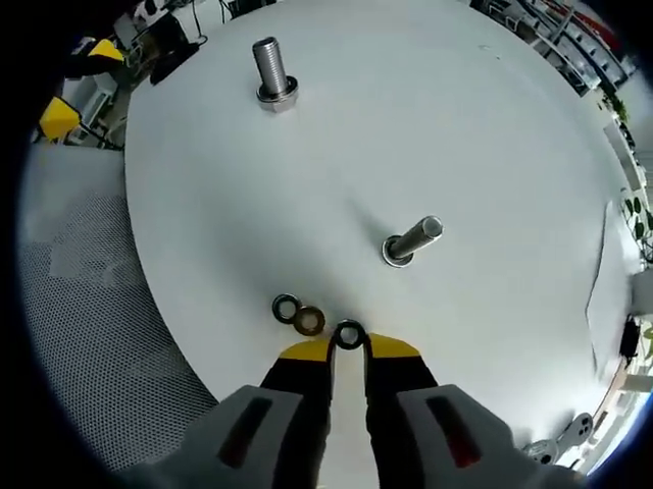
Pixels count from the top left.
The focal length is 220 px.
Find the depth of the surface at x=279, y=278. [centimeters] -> approximately 13.1 cm
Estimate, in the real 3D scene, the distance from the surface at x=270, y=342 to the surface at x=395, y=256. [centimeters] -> approximately 9.5 cm
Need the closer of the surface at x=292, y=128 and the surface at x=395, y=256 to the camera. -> the surface at x=395, y=256
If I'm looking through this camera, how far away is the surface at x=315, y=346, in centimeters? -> approximately 9.4 cm
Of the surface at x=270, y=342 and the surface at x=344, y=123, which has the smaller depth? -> the surface at x=270, y=342
